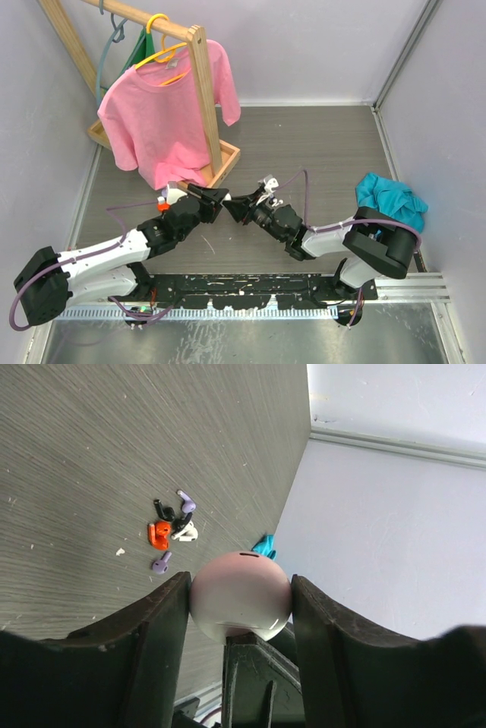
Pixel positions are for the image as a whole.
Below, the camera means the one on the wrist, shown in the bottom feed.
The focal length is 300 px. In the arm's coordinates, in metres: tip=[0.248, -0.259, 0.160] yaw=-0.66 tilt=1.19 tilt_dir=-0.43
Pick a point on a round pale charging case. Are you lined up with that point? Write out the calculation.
Round pale charging case: at (241, 610)
Where the gripper would land, going straight down: (35, 518)
Gap right in the picture ≈ -0.018 m, after correcting for the viewing angle (in raw pixels, the point is right of the landing spot)
Gap up in the picture ≈ 0.001 m
Picture right, in the arm's axes = (cos(yaw), sin(yaw)) = (cos(-0.66), sin(-0.66)) = (0.790, -0.613)
Picture up, in the arm's axes = (-sin(yaw), cos(yaw)) = (0.613, 0.790)
Move = gap right × picture right + gap up × picture up = -0.018 × (0.790, -0.613) + 0.001 × (0.613, 0.790) = (-0.014, 0.012) m
Goal = tip + move = (0.248, -0.259) + (-0.014, 0.012) = (0.234, -0.247) m
Length of the move = √((-0.014)² + 0.012²) = 0.018 m
Lined up (within 0.02 m)? 0.018 < 0.02, so yes
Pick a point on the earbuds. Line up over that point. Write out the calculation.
Earbuds: at (177, 525)
Where the gripper would land, going straight down: (35, 518)
Gap right in the picture ≈ 0.132 m
Gap up in the picture ≈ -0.086 m
Picture right, in the arm's axes = (cos(yaw), sin(yaw)) = (cos(-0.66), sin(-0.66)) = (0.790, -0.613)
Picture up, in the arm's axes = (-sin(yaw), cos(yaw)) = (0.613, 0.790)
Move = gap right × picture right + gap up × picture up = 0.132 × (0.790, -0.613) + (-0.086) × (0.613, 0.790) = (0.052, -0.149) m
Goal = tip + move = (0.248, -0.259) + (0.052, -0.149) = (0.300, -0.408) m
Length of the move = √(0.052² + (-0.149)²) = 0.158 m
Lined up before the move (within 0.02 m)? 0.158 ≥ 0.02, so no
